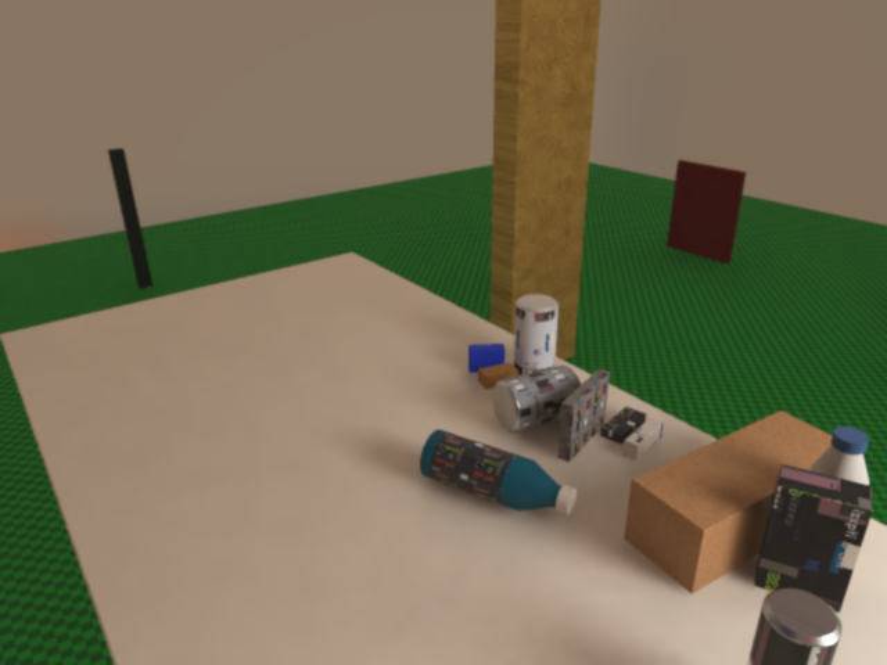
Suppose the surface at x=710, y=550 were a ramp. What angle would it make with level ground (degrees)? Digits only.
90
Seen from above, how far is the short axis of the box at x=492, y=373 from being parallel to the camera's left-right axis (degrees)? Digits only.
68
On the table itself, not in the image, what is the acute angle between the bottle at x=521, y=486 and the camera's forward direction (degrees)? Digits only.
58
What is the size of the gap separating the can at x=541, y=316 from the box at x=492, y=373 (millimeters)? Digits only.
12
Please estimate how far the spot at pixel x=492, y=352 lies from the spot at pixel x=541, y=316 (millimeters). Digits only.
106
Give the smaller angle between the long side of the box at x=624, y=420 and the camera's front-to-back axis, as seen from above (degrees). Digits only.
41
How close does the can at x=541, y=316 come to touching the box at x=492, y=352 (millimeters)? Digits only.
16
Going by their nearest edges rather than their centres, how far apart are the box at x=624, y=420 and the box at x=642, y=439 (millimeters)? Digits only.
14
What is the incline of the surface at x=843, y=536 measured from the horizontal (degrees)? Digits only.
90
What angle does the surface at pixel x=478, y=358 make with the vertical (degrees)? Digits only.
0
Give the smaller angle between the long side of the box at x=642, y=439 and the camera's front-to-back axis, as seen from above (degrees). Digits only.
43
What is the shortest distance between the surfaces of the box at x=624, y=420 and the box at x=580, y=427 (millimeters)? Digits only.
7
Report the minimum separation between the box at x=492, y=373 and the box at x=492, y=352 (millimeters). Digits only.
13
